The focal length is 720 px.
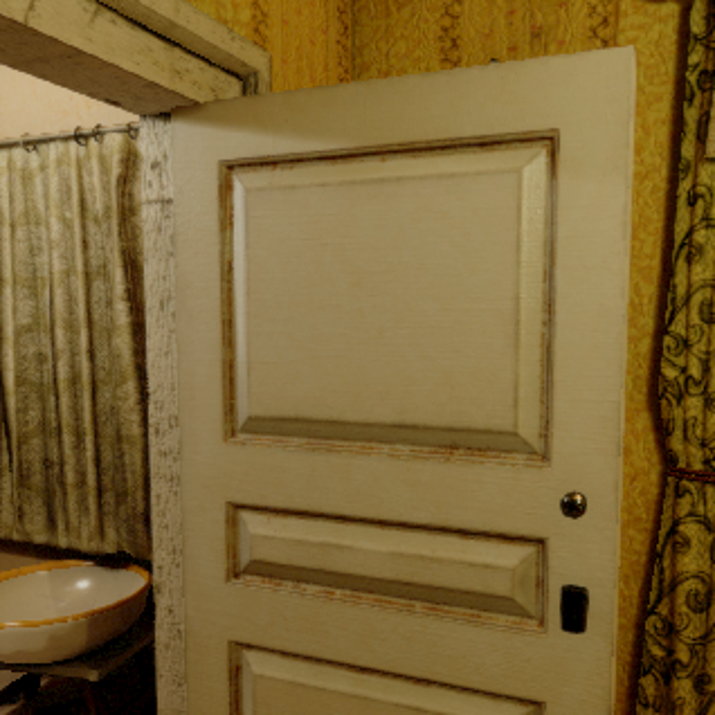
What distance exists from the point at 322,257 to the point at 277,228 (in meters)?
0.14

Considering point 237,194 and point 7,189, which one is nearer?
point 237,194

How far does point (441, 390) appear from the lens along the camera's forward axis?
1580 millimetres

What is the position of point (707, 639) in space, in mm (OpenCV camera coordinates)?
(1052, 848, 2016)

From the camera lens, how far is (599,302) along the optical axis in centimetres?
142

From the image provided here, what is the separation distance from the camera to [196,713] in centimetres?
193

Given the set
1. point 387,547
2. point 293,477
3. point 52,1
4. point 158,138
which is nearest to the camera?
point 52,1

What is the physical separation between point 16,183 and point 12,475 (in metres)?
1.24

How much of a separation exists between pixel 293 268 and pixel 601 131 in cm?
75

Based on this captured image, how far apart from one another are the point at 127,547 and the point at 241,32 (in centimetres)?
203

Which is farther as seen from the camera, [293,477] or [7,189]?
[7,189]

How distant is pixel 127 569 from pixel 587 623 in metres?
2.28

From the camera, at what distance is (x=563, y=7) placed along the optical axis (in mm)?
2265

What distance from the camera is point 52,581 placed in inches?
124

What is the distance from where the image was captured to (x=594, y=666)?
144cm

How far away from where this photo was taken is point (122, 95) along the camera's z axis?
5.91 ft

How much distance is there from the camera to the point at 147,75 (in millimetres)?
1676

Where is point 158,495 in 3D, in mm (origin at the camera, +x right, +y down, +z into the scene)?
(-528, 382, 1998)

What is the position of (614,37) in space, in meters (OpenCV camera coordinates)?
(0.80, -0.98, 2.20)

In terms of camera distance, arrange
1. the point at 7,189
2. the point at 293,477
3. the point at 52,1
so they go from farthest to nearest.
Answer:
the point at 7,189 > the point at 293,477 > the point at 52,1

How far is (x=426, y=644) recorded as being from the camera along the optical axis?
1616mm

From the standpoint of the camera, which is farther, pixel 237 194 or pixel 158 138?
pixel 158 138

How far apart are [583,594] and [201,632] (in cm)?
103
